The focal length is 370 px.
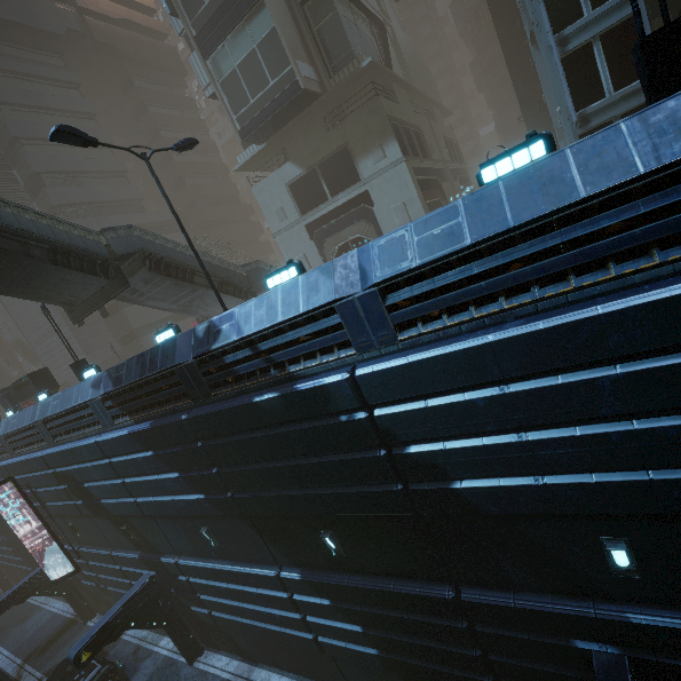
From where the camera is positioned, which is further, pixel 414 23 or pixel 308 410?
pixel 414 23

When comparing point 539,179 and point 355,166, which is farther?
point 355,166

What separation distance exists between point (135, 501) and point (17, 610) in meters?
28.0

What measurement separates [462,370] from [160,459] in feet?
35.1

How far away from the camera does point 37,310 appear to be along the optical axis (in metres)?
35.4

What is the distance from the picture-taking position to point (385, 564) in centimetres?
951

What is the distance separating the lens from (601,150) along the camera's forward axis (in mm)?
5056

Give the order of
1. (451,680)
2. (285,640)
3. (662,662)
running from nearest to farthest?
(662,662) < (451,680) < (285,640)

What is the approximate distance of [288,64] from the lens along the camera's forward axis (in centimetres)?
2219

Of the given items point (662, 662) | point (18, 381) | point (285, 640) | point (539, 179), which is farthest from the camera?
point (18, 381)

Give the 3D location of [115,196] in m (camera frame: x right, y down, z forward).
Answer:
(-22.75, -14.55, 37.58)

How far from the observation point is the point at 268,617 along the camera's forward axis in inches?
522

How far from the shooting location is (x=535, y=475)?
6512 millimetres

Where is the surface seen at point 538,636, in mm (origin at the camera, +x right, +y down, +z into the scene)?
(4327, 6475, 7846)

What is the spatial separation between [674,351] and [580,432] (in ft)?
5.65

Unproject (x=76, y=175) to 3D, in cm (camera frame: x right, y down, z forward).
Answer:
(-2506, -1562, 3538)

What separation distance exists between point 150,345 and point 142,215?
13.8 meters

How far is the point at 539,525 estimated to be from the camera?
698 centimetres

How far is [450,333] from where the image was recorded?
6.56m

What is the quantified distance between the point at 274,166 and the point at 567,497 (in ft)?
108

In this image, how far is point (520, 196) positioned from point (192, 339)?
9.21 metres

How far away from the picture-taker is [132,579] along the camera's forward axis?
18.5 meters

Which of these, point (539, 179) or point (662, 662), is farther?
point (662, 662)
